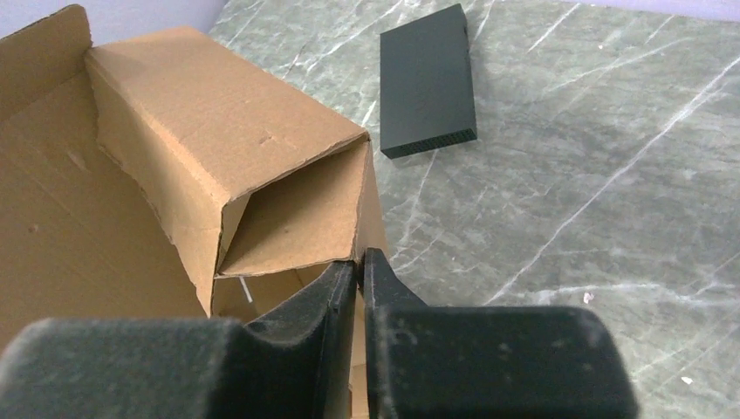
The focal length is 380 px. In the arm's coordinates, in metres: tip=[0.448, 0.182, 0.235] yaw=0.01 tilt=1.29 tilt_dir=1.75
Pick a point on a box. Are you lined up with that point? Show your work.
Box: pixel (188, 189)
Spot straight below the gripper: (362, 255)
Offset right in the picture ≈ -0.056 m
Offset up in the picture ≈ 0.025 m
Picture right, in the arm's axes = (cos(yaw), sin(yaw)) = (cos(0.01), sin(0.01)) = (1.000, 0.010)
Picture up, in the arm's axes = (-sin(yaw), cos(yaw)) = (-0.010, 1.000)
Move = offset right × picture right + offset up × picture up = -0.056 × (1.000, 0.010) + 0.025 × (-0.010, 1.000) = (-0.056, 0.024) m
Target = tip + move = (0.448, 0.182) + (-0.056, 0.024) = (0.392, 0.206) m
Distance to move = √((-0.056)² + 0.024²) = 0.061 m
Lined up (within 0.02 m)? 0.061 ≥ 0.02, so no
